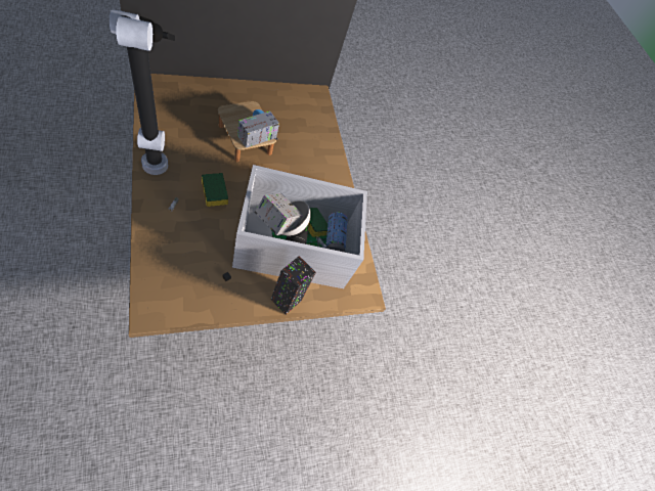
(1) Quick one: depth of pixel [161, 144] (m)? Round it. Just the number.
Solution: 1.4
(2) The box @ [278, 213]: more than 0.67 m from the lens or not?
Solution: yes
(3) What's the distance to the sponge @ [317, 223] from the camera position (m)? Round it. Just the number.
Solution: 1.4
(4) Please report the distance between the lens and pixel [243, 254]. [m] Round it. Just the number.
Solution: 1.3
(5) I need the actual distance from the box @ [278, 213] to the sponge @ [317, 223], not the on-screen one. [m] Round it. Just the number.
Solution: 0.2
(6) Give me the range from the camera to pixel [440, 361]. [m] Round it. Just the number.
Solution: 2.2
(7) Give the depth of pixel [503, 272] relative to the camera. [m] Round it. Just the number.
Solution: 2.6
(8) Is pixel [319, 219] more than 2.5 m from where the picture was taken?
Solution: no
